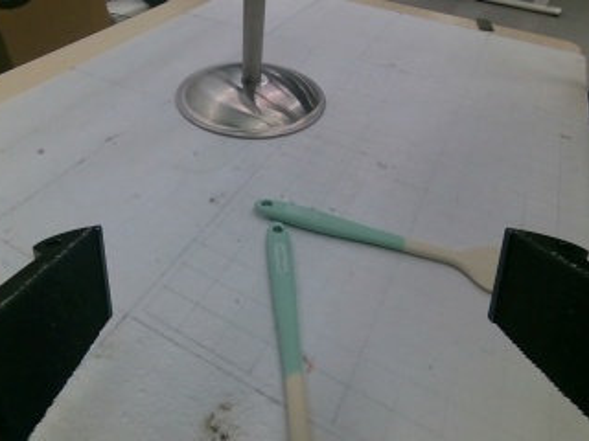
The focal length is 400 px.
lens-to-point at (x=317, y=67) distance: 45.9 cm.
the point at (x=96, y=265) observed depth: 8.6 cm.
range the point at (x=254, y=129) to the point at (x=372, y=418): 24.9 cm.
